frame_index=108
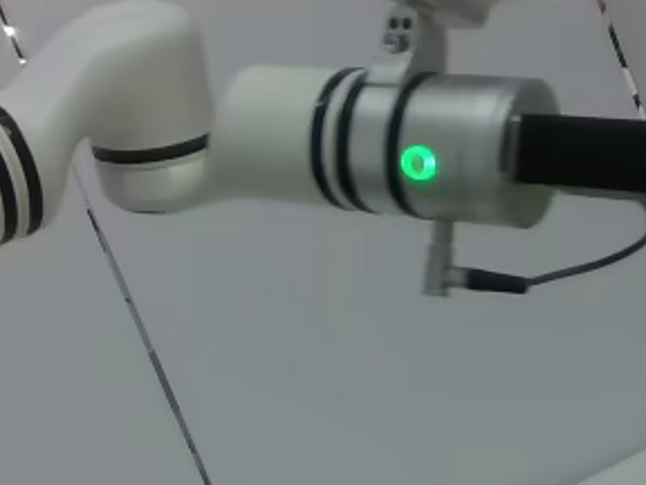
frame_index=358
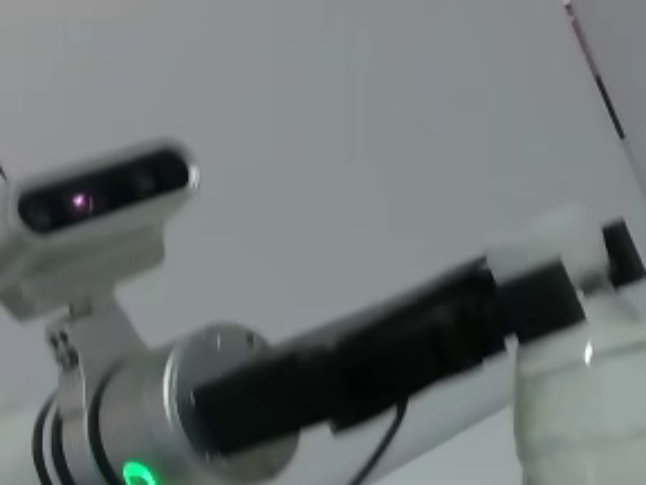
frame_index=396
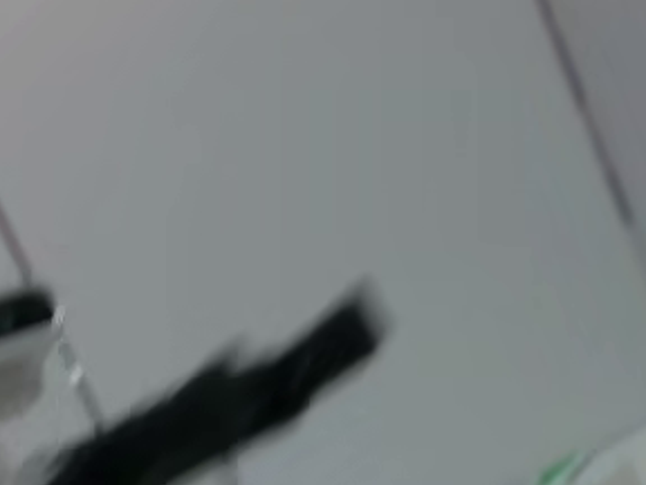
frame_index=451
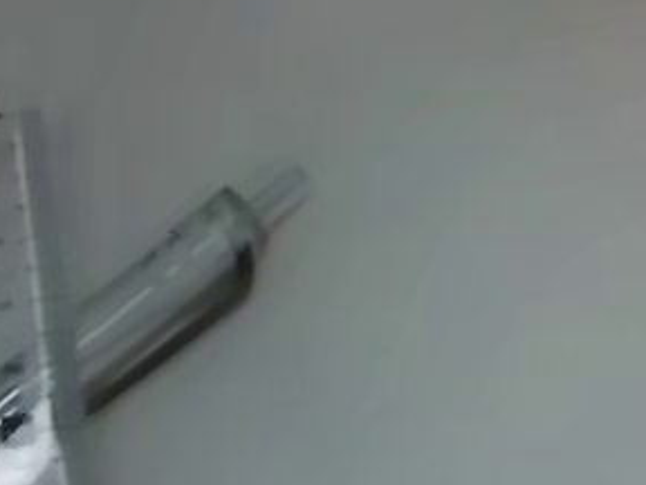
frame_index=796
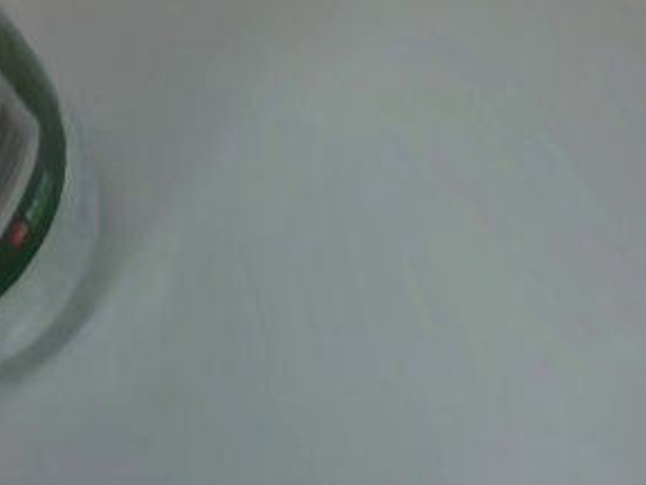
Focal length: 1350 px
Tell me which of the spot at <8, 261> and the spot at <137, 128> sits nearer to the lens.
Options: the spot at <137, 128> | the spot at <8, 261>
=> the spot at <8, 261>
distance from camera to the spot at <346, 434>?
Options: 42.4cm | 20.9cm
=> 20.9cm
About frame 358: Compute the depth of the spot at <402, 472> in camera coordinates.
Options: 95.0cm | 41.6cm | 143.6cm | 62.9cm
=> 95.0cm
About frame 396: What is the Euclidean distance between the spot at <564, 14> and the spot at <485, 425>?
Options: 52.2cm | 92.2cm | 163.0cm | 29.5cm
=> 29.5cm
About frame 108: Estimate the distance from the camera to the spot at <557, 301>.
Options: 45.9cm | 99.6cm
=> 99.6cm
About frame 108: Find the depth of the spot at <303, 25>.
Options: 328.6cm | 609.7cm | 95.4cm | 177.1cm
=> 95.4cm
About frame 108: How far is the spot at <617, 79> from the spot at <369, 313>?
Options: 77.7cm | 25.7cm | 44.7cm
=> 25.7cm
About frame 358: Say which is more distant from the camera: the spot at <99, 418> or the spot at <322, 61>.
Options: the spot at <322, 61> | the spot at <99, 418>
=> the spot at <322, 61>
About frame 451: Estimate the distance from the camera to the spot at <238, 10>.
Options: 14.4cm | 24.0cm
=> 24.0cm
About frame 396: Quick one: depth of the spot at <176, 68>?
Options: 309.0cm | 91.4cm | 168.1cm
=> 91.4cm
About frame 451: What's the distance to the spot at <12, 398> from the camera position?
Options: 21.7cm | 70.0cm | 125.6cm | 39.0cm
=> 21.7cm
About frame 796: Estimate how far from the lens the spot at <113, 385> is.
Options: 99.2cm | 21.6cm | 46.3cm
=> 21.6cm
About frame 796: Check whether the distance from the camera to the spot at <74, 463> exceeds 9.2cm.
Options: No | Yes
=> Yes
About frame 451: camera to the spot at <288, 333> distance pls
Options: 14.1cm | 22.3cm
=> 22.3cm
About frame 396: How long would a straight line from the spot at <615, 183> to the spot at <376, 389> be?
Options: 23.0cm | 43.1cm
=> 23.0cm
